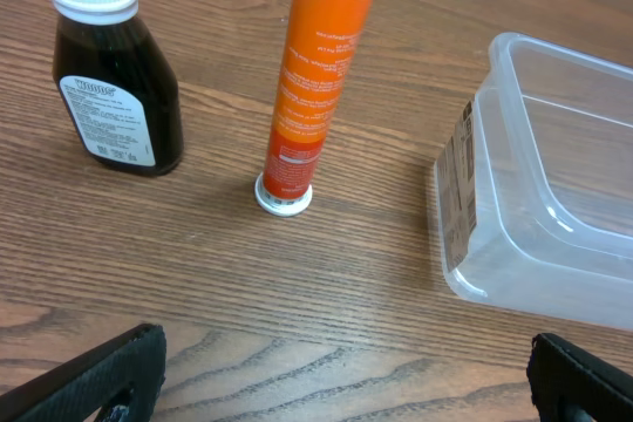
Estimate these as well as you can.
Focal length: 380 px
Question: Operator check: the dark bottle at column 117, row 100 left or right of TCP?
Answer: left

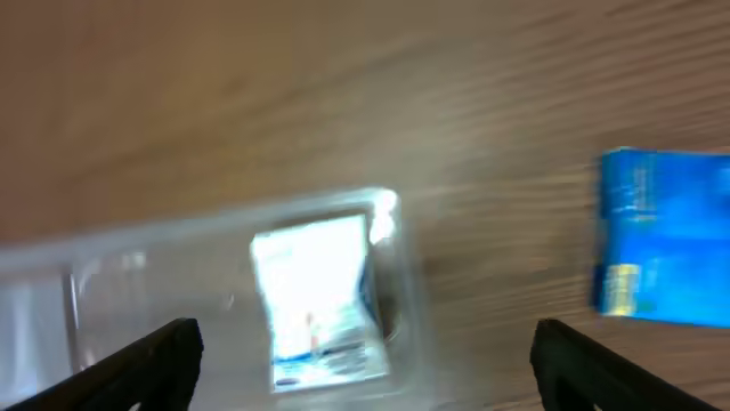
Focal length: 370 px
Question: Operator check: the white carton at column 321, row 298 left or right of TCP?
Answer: left

